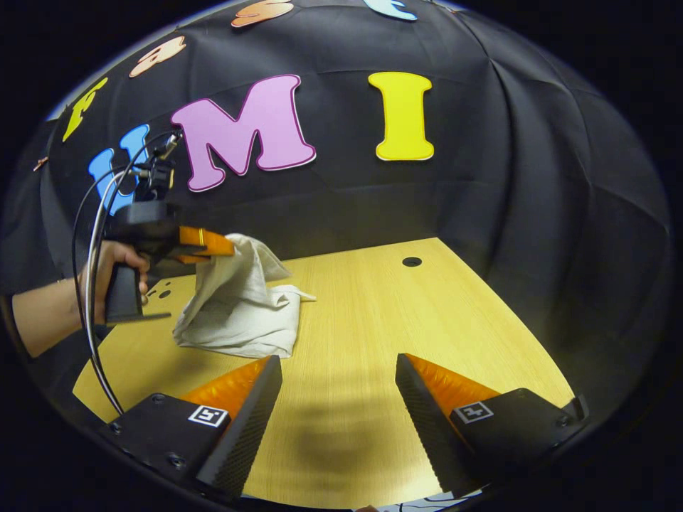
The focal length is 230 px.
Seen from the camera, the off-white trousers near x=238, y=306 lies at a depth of 46.0 centimeters.
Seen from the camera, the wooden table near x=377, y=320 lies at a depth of 44.7 centimeters.
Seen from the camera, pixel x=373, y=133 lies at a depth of 51.2 centimeters.
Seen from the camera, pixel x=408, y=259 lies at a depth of 66.0 centimeters.
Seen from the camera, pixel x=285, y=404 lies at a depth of 28.0 centimeters.
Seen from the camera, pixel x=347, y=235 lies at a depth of 71.1 centimeters.
